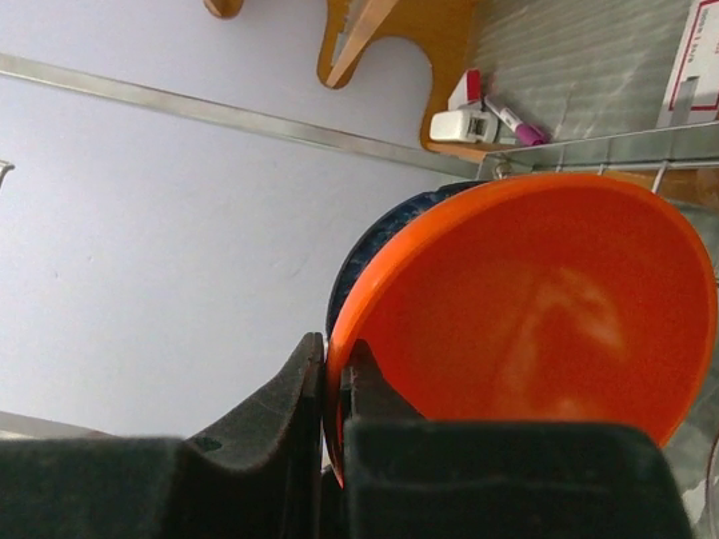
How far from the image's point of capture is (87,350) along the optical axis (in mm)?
717

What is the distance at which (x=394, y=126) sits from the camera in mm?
663

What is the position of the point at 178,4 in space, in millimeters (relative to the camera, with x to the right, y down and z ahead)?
(-208, -303, 605)

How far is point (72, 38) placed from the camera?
1.987 ft

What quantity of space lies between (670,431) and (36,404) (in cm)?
81.3

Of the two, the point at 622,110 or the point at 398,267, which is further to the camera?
the point at 622,110

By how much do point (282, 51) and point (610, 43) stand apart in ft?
1.332

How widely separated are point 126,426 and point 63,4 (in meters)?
0.552

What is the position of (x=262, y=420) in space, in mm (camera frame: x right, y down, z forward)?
(-16, 25, 84)

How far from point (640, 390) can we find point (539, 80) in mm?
325

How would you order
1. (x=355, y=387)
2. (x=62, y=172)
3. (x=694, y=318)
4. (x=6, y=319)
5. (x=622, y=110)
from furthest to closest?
(x=6, y=319), (x=62, y=172), (x=622, y=110), (x=694, y=318), (x=355, y=387)

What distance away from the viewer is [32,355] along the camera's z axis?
71.3cm

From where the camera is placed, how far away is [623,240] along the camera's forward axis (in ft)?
0.477

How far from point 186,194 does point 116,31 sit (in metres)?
0.198

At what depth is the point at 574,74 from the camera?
36.6 cm

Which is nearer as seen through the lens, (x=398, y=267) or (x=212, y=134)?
(x=398, y=267)

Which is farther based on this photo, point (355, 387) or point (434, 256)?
point (434, 256)

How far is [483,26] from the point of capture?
0.588 m

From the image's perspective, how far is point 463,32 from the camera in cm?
60.3

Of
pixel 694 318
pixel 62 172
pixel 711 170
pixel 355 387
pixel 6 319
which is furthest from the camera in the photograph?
pixel 6 319

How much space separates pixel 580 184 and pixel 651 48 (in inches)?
8.49

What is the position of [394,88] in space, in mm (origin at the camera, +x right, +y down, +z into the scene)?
(43, -222, 650)

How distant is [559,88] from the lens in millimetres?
384
